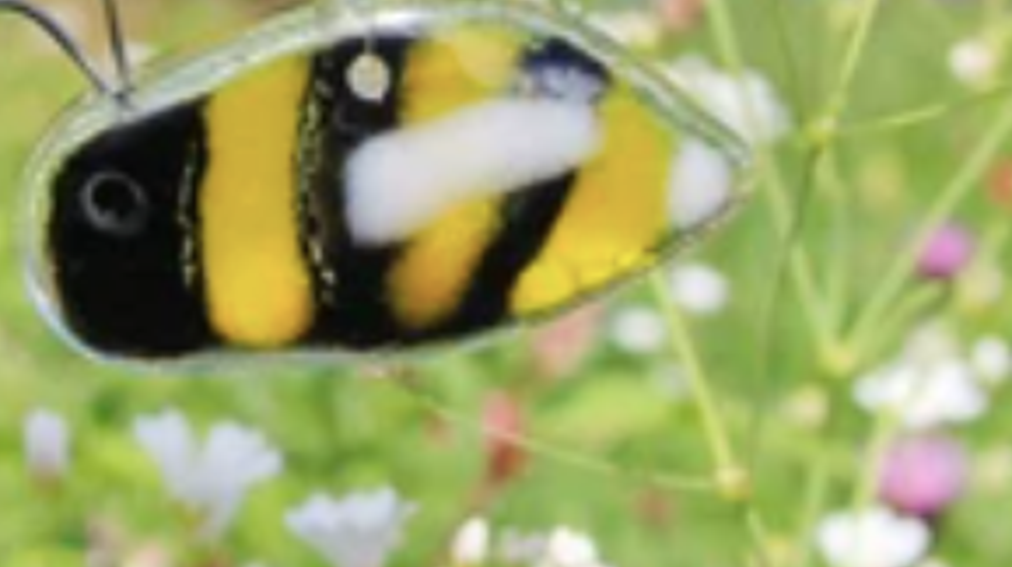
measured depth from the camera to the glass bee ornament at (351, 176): 0.456 metres
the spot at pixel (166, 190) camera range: 0.454 metres
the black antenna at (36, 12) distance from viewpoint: 0.447 metres
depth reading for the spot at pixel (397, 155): 0.458 metres
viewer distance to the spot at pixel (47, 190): 0.452 metres
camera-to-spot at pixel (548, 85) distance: 0.461 metres
